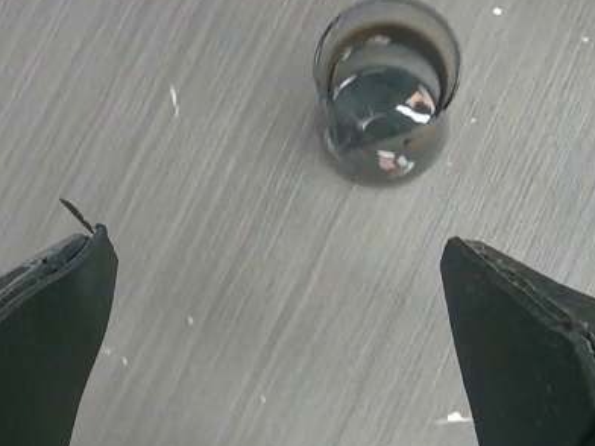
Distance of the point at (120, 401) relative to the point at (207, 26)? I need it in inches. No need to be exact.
11 inches.
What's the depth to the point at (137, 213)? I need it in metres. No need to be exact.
0.43 metres.
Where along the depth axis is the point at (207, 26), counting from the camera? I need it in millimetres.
433 millimetres.
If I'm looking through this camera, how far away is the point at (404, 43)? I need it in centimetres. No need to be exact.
28 centimetres.
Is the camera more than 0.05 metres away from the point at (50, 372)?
Yes.
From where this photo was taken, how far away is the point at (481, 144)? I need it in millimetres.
403 millimetres.
